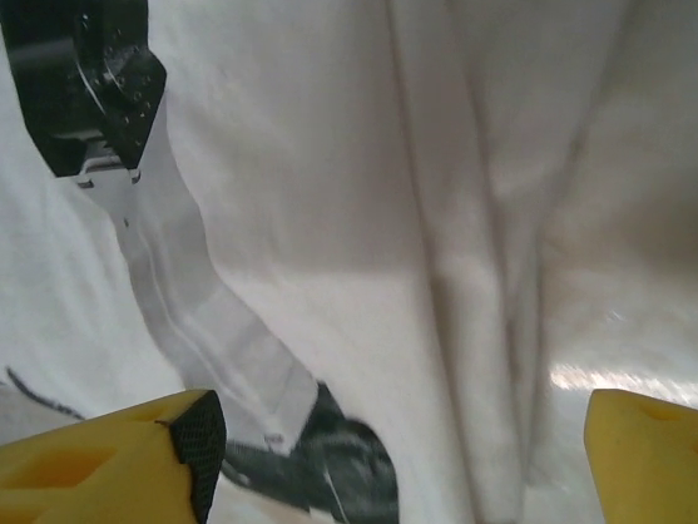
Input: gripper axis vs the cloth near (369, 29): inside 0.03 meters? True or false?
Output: false
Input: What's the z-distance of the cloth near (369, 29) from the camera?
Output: 0.123 meters
